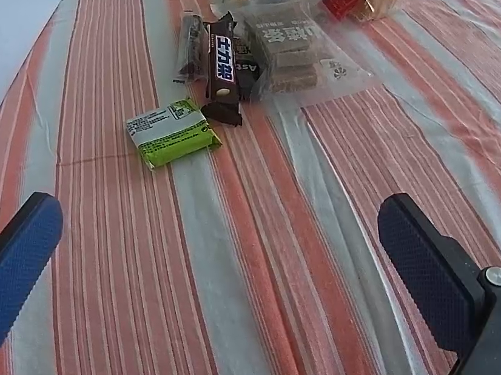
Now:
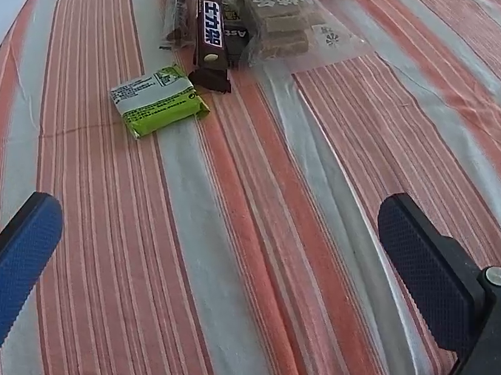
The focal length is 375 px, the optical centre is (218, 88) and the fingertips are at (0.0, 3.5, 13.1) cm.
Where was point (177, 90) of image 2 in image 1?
[190, 123]
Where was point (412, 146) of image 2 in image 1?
[417, 177]
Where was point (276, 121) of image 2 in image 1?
[286, 153]
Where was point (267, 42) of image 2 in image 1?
[277, 76]
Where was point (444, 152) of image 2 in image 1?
[448, 182]
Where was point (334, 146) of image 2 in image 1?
[341, 177]
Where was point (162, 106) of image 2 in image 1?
[176, 139]
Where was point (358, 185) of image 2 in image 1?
[364, 214]
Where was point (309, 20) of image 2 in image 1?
[318, 55]
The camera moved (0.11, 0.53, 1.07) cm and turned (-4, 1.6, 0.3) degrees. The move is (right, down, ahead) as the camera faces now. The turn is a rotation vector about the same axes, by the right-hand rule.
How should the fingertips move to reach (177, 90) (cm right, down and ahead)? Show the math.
In image 1: (190, 123)
Lens distortion: small
Without the rotation = (190, 123) rotated by (4, -1.6, -0.3) degrees = (180, 97)
Disparity in y = 97 − 90 = 7 px, too small to triangulate
Estimated depth ≈ 25.4 cm
Right of the camera = (x − centre x) × depth ÷ focal length = (177 − 218) × 25.4 ÷ 375 = -2.8 cm
Down from the camera = (y − centre y) × depth ÷ focal length = (90 − 88) × 25.4 ÷ 375 = 0.1 cm
Offset = (right, down, depth) − fingertips = (-2.8, 0.1, 25.4) − (0.0, 3.5, 13.1) = (-2.8, -3.4, 12.3) cm
Would closing now pinch that exact spot? no
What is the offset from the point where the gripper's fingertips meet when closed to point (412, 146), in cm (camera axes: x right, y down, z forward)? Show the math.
In image 1: (417, 177)
Lens distortion: too large to triangulate
Estimated depth ≈ 22.7 cm
Right of the camera ≈ 13.1 cm
Down from the camera ≈ 4.0 cm
Offset = (right, down, depth) − fingertips = (13.1, 4.0, 22.7) − (0.0, 3.5, 13.1) = (13.1, 0.5, 9.6) cm
Would closing now pinch that exact spot? no
